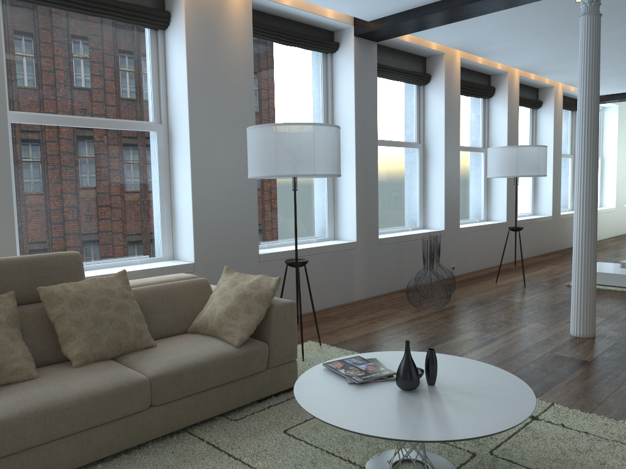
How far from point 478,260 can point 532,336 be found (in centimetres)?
356

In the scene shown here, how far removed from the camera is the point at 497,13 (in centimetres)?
548

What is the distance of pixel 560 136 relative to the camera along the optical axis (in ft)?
32.8

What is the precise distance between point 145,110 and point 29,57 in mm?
941

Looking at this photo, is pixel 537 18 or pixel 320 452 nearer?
pixel 320 452

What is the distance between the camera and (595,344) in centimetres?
430

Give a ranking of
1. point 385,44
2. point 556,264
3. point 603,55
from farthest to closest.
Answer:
point 556,264, point 603,55, point 385,44

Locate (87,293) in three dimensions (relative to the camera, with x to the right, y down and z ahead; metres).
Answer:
(-1.22, 0.32, 2.94)

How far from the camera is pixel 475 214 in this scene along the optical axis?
28.0 ft

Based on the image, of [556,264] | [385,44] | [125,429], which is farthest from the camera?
[556,264]

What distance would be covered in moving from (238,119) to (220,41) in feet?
2.16

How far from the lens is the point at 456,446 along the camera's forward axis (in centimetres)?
262

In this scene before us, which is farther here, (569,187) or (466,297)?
(569,187)

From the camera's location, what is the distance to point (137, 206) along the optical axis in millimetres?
4498

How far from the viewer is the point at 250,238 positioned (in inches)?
195

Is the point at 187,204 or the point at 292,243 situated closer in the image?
the point at 187,204

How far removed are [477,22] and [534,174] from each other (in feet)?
6.20

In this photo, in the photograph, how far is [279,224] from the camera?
18.5 ft

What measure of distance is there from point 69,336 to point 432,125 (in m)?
5.71

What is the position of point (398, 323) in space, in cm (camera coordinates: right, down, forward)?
(79, 83, 505)

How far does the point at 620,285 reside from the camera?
6.44 metres

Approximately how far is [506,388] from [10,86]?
12.2 feet

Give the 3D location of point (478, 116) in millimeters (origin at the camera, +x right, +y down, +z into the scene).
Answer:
(2607, -1855, 8546)
